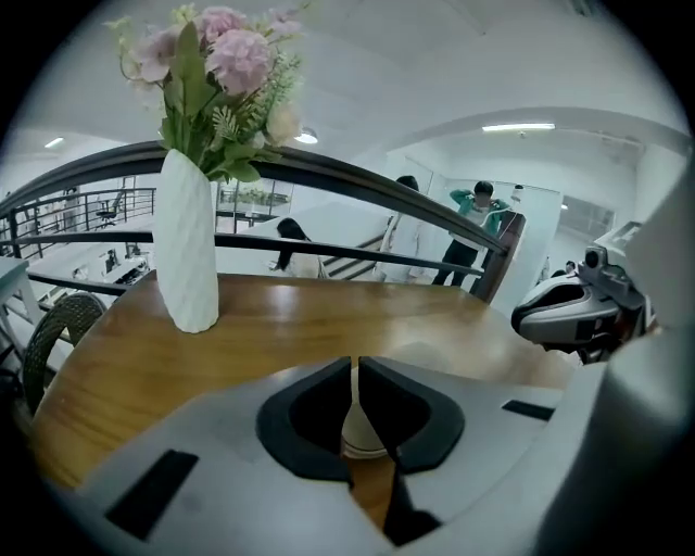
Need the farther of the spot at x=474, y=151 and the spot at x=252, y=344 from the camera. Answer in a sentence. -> Of the two, the spot at x=474, y=151 and the spot at x=252, y=344, the farther is the spot at x=474, y=151.
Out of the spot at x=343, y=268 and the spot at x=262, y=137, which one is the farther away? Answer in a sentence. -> Measured from the camera, the farther of the spot at x=343, y=268 and the spot at x=262, y=137 is the spot at x=343, y=268.
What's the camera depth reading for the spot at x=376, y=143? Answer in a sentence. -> Measured from the camera, the spot at x=376, y=143 is 2.52 m away.
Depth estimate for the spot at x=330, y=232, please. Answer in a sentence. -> Relative to the camera, the spot at x=330, y=232 sits at a depth of 1.89 m.
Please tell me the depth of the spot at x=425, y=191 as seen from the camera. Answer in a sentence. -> The spot at x=425, y=191 is at a depth of 3.15 m.
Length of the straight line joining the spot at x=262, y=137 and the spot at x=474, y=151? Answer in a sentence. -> Going straight from the spot at x=262, y=137 to the spot at x=474, y=151 covers 4.05 m.
